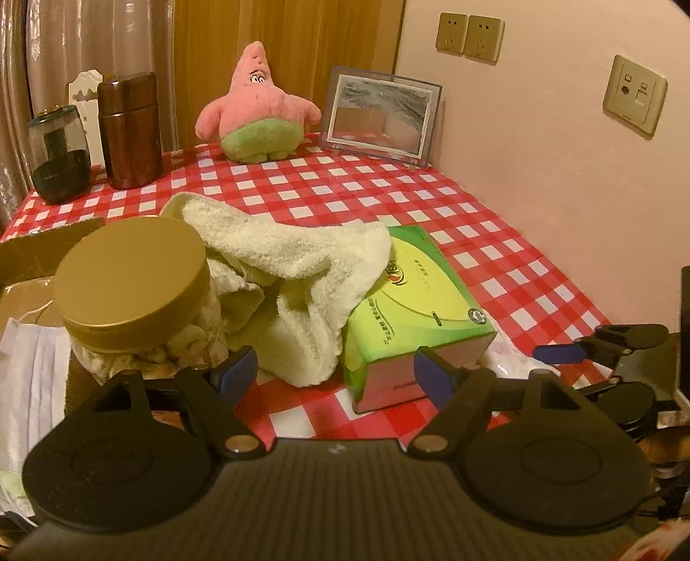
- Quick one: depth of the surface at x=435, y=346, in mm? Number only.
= 185
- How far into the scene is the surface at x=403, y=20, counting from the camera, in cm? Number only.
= 57.3
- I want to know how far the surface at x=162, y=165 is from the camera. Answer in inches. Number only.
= 20.7
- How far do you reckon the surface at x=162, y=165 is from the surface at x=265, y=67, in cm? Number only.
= 27.2
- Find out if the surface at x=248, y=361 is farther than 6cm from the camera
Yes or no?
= yes
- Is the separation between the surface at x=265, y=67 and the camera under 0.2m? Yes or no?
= no
